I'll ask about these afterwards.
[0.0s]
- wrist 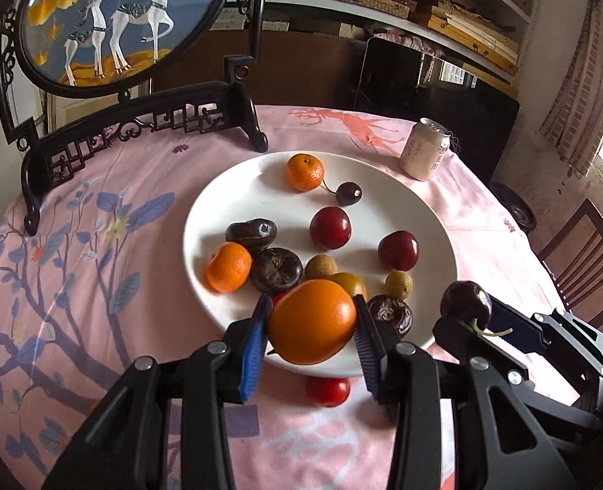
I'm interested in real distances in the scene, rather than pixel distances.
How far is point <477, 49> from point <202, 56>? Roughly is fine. My estimate is 1249 mm.
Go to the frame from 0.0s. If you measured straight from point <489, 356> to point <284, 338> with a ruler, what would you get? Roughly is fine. Approximately 89 mm.
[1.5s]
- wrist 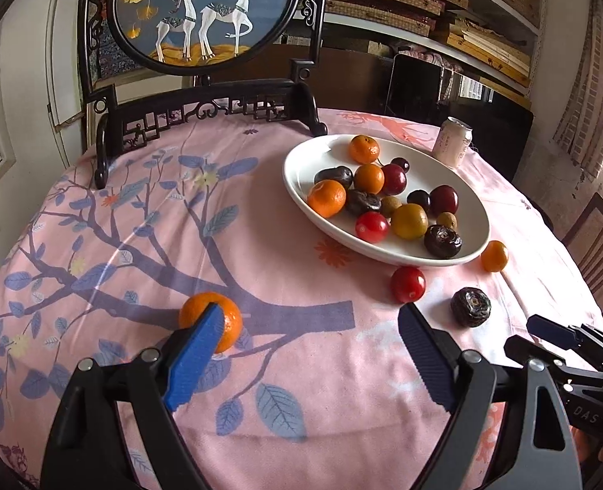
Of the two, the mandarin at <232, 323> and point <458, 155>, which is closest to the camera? Should be the mandarin at <232, 323>.
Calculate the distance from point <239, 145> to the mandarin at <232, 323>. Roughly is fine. Roughly 301 mm.
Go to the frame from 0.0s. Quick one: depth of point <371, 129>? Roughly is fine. Roughly 464 mm from the viewpoint.
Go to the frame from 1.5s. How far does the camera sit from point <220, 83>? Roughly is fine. Maybe 333 mm.
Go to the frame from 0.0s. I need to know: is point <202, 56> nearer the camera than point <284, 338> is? No.
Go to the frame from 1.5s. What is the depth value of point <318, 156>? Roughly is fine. Close to 323 mm.
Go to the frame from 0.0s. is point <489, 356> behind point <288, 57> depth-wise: No.
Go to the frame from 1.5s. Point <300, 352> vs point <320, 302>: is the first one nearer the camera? Yes.
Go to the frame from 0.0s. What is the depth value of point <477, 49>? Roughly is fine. Approximately 695 mm.
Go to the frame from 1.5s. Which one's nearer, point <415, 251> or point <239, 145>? Closer: point <415, 251>
